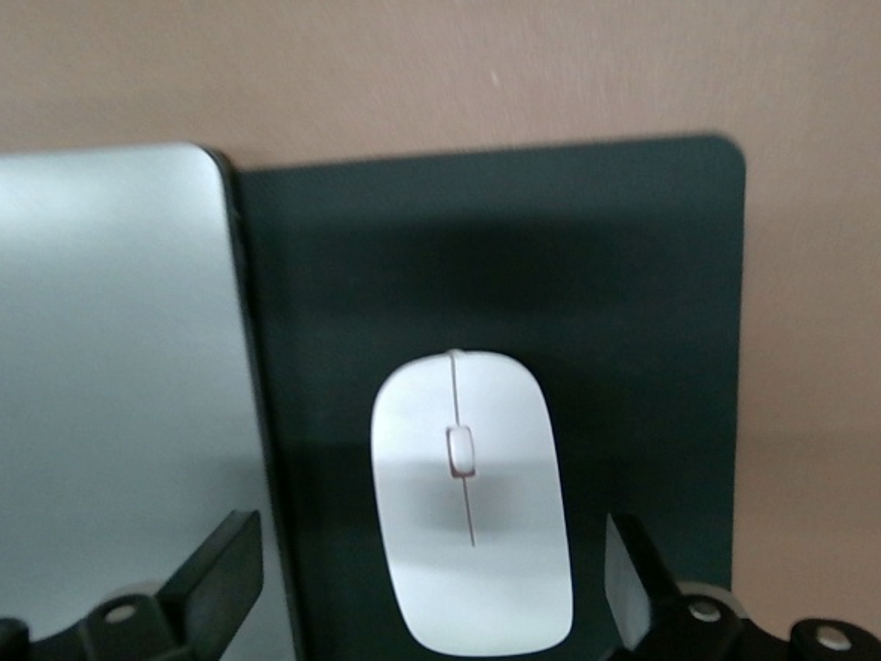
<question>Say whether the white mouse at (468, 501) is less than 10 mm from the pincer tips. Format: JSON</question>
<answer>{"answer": false}</answer>
